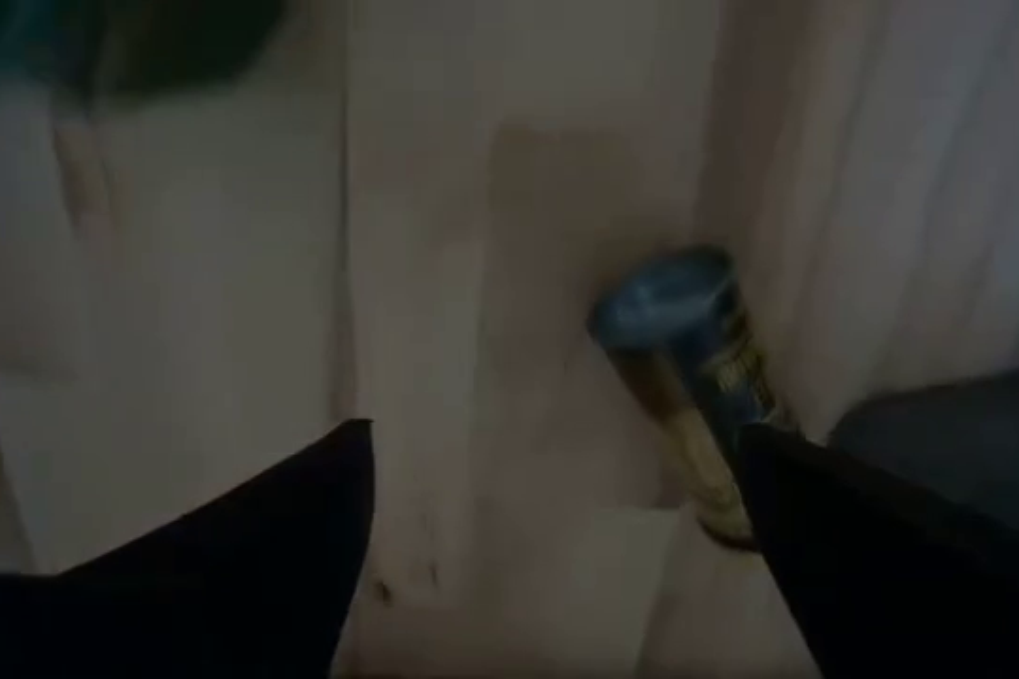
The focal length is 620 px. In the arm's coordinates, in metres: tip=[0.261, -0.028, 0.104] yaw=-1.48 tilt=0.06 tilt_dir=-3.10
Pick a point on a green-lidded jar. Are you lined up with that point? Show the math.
Green-lidded jar: at (668, 327)
Where the gripper would land: (539, 262)
Gap right in the image ≈ 0.041 m
Gap up in the image ≈ -0.015 m
Image right, in the arm's axes = (cos(yaw), sin(yaw)) = (cos(-1.48), sin(-1.48)) = (0.091, -0.996)
Image up, in the arm's axes = (-sin(yaw), cos(yaw)) = (0.996, 0.091)
Move = gap right × image right + gap up × image up = 0.041 × (0.091, -0.996) + (-0.015) × (0.996, 0.091) = (-0.011, -0.042) m
Target = tip + move = (0.261, -0.028) + (-0.011, -0.042) = (0.250, -0.070) m
Length of the move = √((-0.011)² + (-0.042)²) = 0.043 m
Lined up (within 0.02 m)? 0.043 ≥ 0.02, so no
